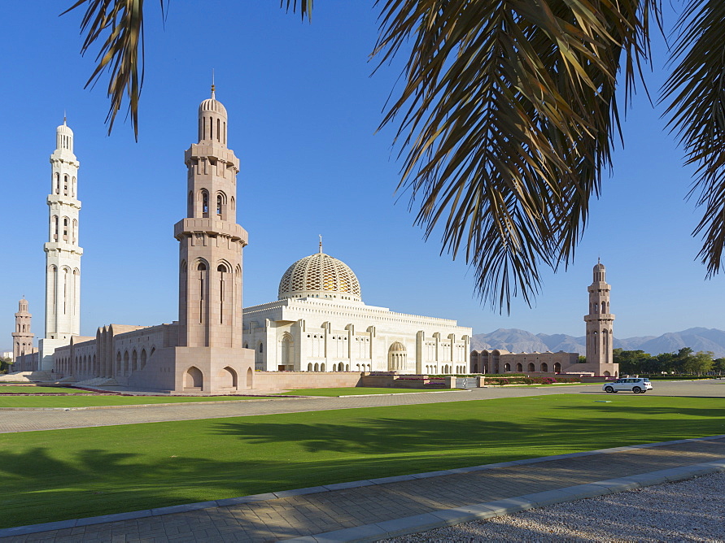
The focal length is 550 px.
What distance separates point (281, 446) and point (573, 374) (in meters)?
55.4

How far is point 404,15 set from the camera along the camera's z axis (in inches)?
84.0

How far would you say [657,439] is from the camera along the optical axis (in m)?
10.3

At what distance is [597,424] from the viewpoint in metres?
14.4

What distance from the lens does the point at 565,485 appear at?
20.0ft

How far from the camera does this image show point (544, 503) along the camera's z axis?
17.8ft

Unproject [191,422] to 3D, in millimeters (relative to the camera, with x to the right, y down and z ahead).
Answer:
(-5012, 4438, 16233)

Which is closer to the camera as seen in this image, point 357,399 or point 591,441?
point 591,441

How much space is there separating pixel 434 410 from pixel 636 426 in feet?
25.9

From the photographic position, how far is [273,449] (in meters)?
11.0

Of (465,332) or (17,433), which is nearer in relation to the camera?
(17,433)

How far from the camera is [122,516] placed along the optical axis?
528cm

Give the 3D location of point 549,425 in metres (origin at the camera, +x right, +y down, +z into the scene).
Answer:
(4.98, 4.10, 14.38)

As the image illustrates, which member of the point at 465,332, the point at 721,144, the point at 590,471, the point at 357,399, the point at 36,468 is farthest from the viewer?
the point at 465,332

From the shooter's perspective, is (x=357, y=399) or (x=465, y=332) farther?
(x=465, y=332)

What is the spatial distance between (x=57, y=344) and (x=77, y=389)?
3617 cm

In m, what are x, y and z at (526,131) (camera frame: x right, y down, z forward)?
(0.63, -0.54, 2.07)

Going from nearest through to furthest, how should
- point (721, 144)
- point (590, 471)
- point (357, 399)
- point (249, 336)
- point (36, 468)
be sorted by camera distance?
point (721, 144), point (590, 471), point (36, 468), point (357, 399), point (249, 336)

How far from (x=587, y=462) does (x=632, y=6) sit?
6.64 metres

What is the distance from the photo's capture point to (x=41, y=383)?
58114mm

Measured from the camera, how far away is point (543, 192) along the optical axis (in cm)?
294

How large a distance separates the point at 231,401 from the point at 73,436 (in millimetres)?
12627

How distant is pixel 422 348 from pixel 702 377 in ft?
127
